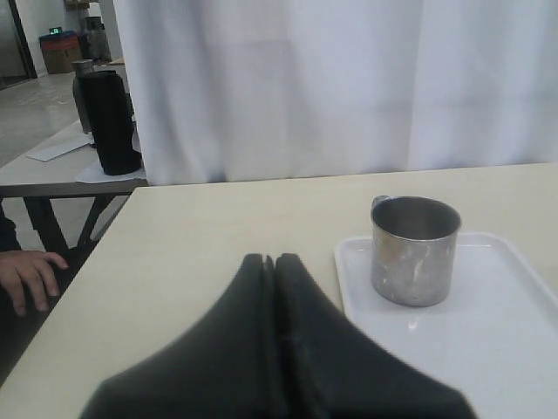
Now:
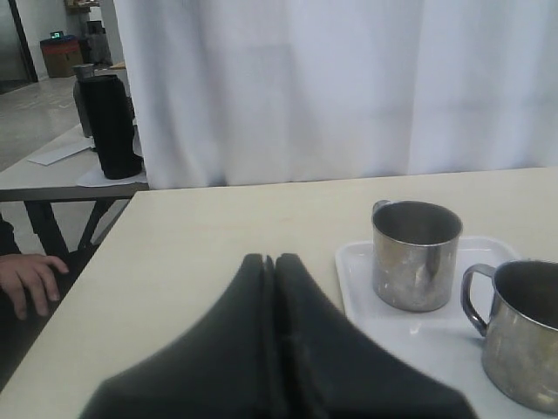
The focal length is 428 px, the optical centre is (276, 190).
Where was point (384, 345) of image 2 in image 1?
[382, 340]
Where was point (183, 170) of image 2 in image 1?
[182, 166]
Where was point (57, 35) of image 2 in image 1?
[55, 31]
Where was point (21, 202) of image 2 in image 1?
[20, 199]
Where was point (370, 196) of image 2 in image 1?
[370, 192]
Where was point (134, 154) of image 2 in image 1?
[133, 150]
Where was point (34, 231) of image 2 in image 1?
[33, 228]
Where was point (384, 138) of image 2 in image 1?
[383, 134]
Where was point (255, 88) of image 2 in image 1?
[254, 84]
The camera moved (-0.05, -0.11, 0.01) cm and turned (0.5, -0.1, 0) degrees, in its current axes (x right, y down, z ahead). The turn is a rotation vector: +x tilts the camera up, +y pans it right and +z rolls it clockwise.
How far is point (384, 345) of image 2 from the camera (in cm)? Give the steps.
Match in image 1: (382, 340)
Lens distortion: small
Corrected for the turn = (382, 340) rotated by (-0.5, 0.1, 0) degrees = (383, 344)
Parallax in x = 383 − 384 = -1 px, too small to triangulate
Estimated depth ≈ 39.5 cm
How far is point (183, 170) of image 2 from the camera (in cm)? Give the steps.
Match in image 1: (182, 166)
Lens distortion: small
Corrected for the turn = (182, 166) rotated by (-0.5, 0.1, 0) degrees = (183, 170)
Parallax in x = 183 − 183 = 0 px, too small to triangulate
Estimated depth ≈ 74.2 cm
